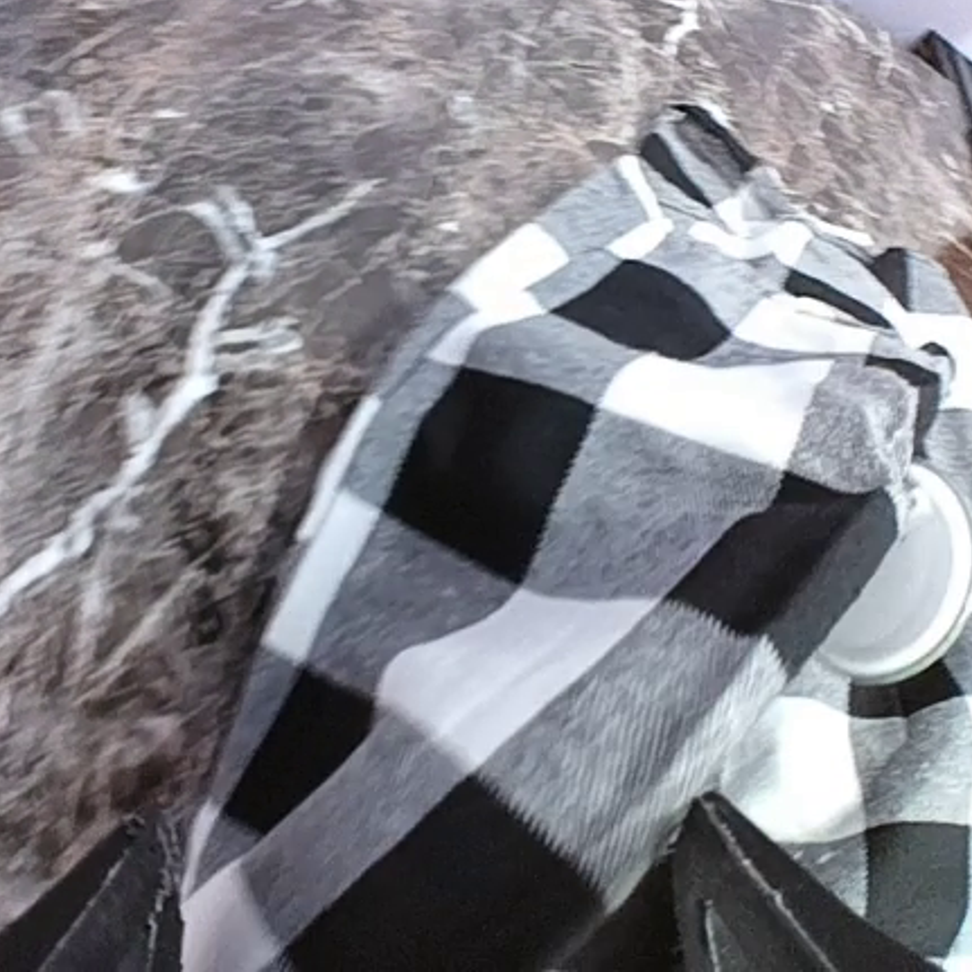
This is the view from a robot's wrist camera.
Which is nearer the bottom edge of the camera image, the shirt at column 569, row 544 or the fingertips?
the fingertips

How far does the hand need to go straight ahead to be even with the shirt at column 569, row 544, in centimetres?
6.1

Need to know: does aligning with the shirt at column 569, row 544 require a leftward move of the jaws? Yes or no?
no

